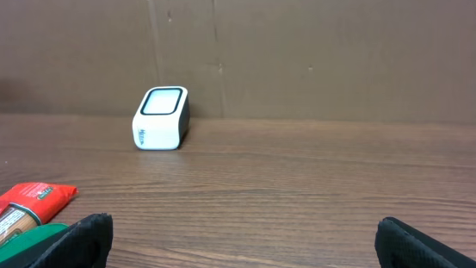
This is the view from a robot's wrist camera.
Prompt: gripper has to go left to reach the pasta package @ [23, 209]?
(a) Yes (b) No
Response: a

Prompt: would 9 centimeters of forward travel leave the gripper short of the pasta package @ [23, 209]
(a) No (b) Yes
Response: b

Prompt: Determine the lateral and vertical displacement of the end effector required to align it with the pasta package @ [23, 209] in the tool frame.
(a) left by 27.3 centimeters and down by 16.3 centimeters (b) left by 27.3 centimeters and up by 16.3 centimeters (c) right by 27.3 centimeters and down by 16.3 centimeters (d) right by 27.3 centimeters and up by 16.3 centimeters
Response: a

